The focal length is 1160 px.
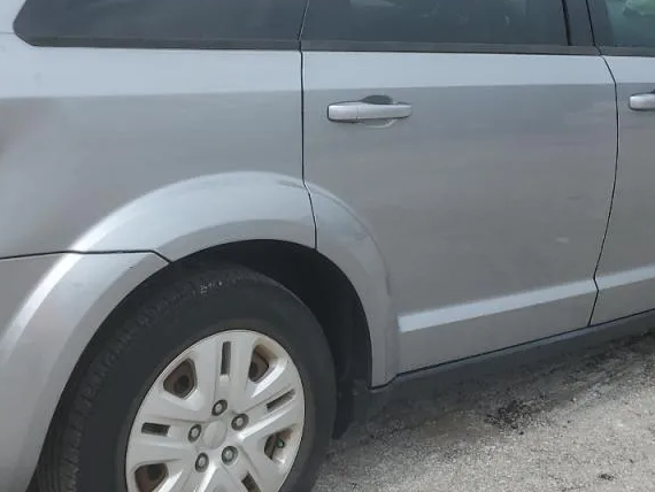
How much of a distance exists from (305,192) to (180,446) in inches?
26.0

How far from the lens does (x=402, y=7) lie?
10.1ft

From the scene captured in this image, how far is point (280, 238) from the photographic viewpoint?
9.00 ft

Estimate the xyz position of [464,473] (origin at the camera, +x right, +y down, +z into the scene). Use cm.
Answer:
(40, 66, 351)

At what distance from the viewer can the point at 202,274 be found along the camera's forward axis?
267 cm

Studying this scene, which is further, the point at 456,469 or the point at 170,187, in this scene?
the point at 456,469

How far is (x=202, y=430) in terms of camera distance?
2737 mm

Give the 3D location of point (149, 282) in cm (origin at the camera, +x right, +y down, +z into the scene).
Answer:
(-40, 8, 261)

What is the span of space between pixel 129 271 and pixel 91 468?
17.6 inches

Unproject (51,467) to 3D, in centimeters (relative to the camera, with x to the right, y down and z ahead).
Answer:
(-62, 49, 260)

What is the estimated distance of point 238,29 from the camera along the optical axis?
2.72 m

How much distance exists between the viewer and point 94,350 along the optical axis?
2545 millimetres

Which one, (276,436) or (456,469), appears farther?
(456,469)

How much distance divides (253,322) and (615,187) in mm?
1360

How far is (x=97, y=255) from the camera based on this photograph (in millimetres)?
2437

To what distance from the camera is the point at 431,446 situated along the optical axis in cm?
368

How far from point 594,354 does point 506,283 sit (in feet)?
4.14

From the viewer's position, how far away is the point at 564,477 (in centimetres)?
351

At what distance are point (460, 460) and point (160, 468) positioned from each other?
117 cm

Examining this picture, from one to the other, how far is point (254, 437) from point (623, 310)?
4.93 ft
